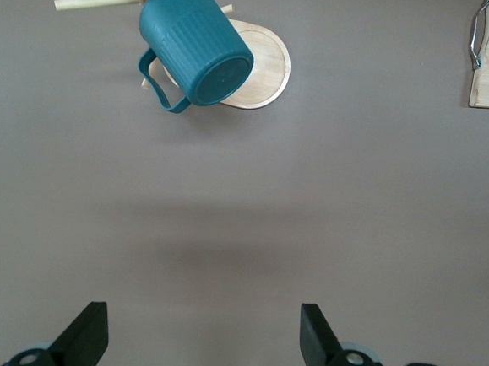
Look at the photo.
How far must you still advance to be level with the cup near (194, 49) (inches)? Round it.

Roughly 6 inches

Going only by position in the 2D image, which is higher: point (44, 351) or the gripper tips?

The gripper tips

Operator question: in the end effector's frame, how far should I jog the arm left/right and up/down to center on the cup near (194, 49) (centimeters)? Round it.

2 centimeters to the left, 17 centimeters up

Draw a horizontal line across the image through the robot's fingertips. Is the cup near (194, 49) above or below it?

Above

